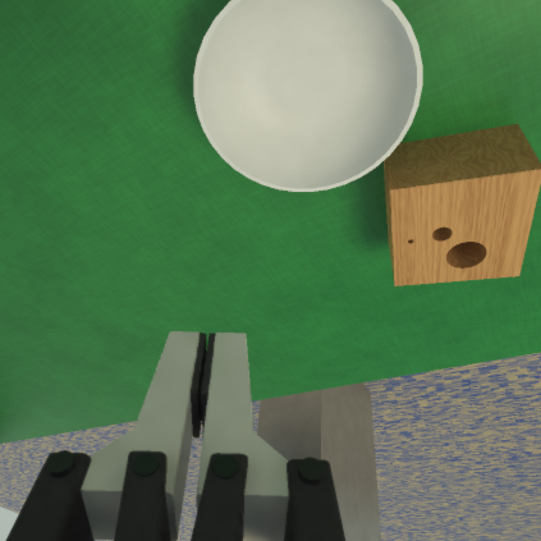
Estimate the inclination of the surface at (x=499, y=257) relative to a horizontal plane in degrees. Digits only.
0
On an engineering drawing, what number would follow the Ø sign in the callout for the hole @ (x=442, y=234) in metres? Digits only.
0.013
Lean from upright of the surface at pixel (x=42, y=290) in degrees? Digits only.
90
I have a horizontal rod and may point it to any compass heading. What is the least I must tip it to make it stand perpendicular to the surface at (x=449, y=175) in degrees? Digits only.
2
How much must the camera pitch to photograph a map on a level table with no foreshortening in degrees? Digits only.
46
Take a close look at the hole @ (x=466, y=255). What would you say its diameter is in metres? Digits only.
0.028
